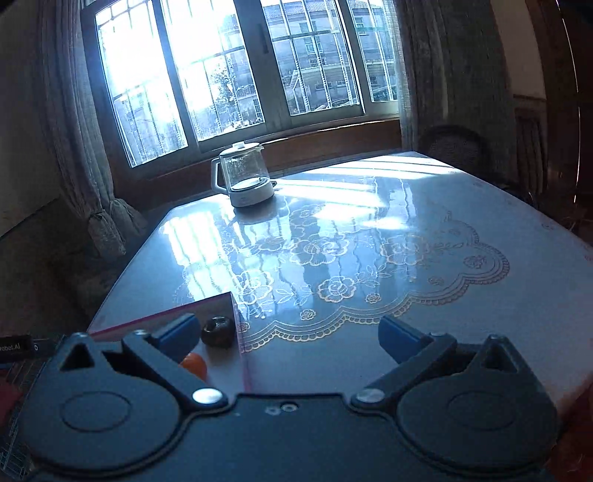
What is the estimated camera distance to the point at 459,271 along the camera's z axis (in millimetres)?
339

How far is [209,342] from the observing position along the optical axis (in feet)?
1.061

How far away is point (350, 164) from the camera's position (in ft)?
2.980

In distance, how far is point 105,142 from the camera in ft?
3.858

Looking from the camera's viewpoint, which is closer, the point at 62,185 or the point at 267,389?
the point at 267,389

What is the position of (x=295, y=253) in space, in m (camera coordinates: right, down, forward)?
(0.007, 0.000, 0.493)

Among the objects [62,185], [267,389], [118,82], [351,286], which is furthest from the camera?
[118,82]

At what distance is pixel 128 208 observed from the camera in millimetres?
1254

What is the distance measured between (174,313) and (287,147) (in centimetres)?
109.3

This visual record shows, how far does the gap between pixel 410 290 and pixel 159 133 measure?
1.435m

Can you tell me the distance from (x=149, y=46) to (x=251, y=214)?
4.044 ft

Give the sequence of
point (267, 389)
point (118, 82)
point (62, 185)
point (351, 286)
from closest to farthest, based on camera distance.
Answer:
point (267, 389), point (351, 286), point (62, 185), point (118, 82)

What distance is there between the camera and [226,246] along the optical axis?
1.908 feet

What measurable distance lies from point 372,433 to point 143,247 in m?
0.799

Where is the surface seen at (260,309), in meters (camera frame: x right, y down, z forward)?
(-0.044, 0.079, 0.382)

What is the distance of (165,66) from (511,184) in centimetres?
190.3

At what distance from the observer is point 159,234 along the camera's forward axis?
30.12 inches

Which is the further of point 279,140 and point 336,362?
point 279,140

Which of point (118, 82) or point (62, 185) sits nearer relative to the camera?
point (62, 185)

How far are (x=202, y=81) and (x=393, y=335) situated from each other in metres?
1.513

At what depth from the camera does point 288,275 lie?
44.0 cm

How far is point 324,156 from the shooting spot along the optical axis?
129.2 cm

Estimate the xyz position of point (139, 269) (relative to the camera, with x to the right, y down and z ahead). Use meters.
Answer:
(-0.365, 0.038, 0.587)
